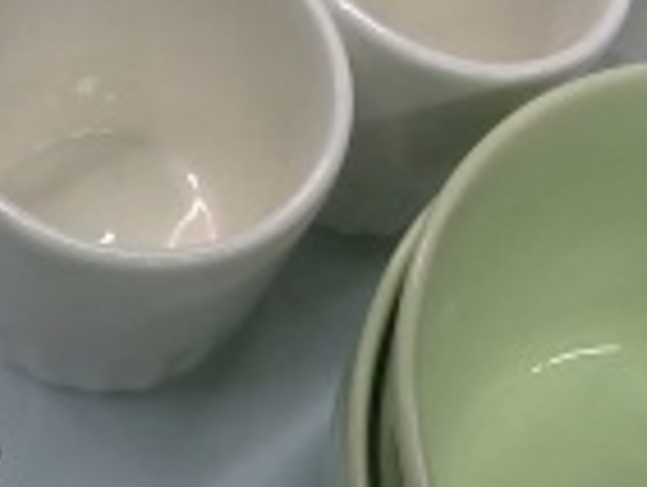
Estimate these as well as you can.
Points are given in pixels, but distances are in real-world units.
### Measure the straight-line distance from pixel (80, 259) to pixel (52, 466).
About 6.8 cm.

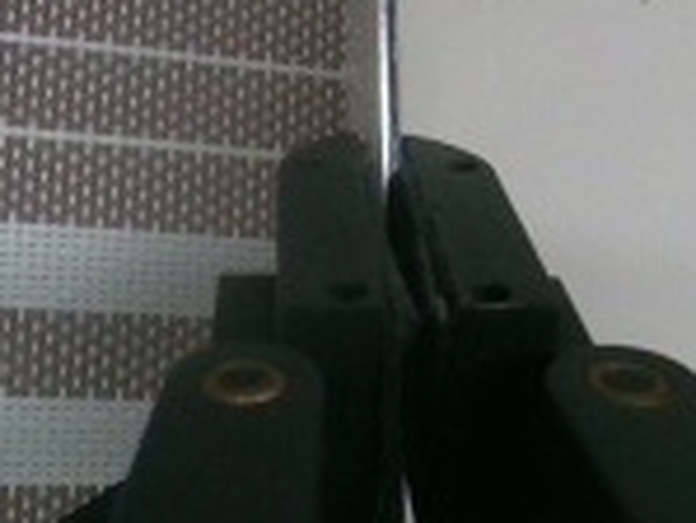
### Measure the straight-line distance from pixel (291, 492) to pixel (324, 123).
About 9.1 cm.

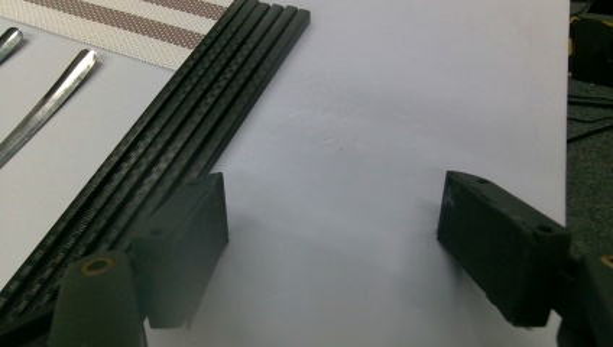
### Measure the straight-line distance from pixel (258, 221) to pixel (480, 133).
About 9.2 cm.

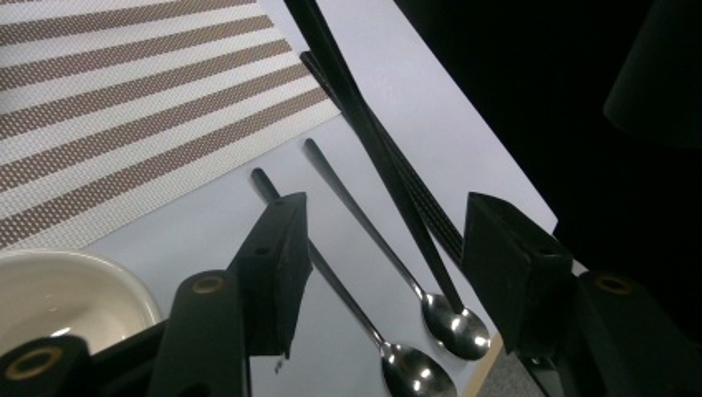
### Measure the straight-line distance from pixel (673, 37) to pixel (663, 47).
About 0.2 cm.

